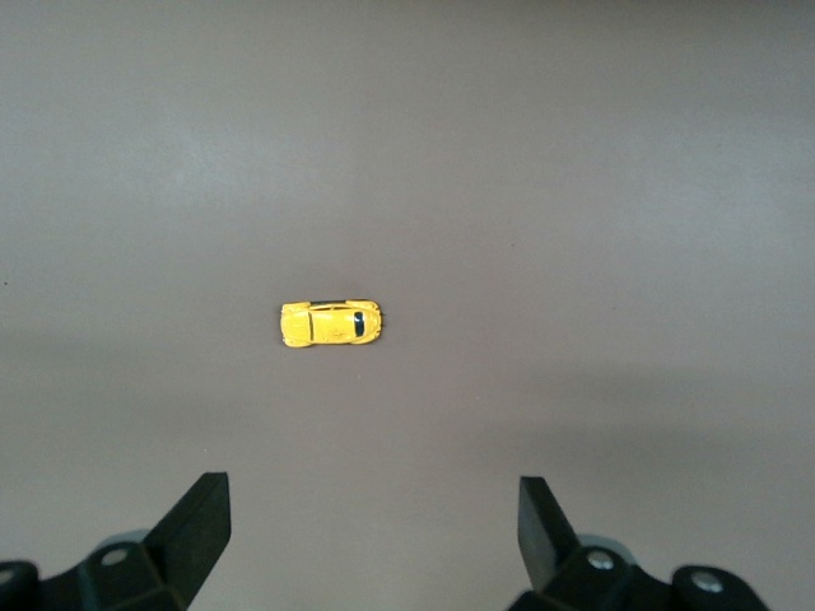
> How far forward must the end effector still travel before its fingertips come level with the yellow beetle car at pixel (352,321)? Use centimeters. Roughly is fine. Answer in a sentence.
In the gripper's forward direction, the gap from the tips to the yellow beetle car at pixel (352,321) measures 34 cm.
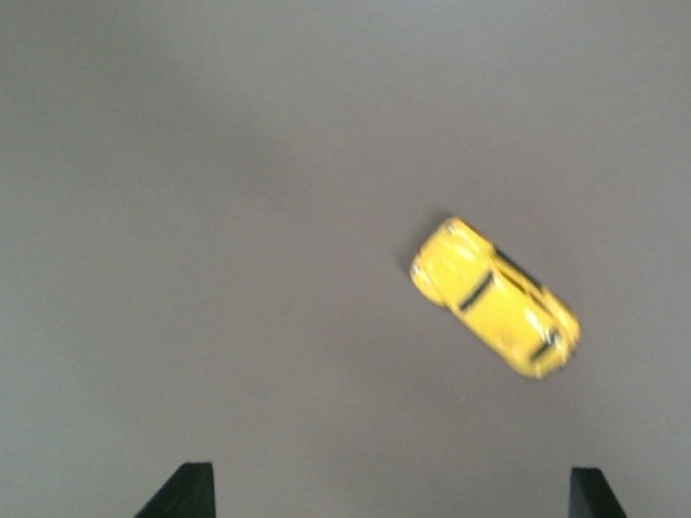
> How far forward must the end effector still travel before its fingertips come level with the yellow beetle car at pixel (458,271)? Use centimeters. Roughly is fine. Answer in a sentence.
In the gripper's forward direction, the gap from the tips to the yellow beetle car at pixel (458,271) measures 18 cm.
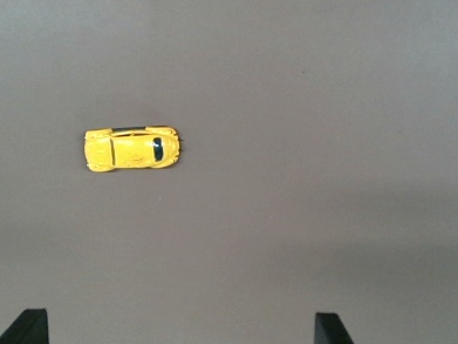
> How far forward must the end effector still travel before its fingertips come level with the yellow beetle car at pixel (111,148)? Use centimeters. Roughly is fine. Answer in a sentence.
In the gripper's forward direction, the gap from the tips to the yellow beetle car at pixel (111,148) measures 33 cm.
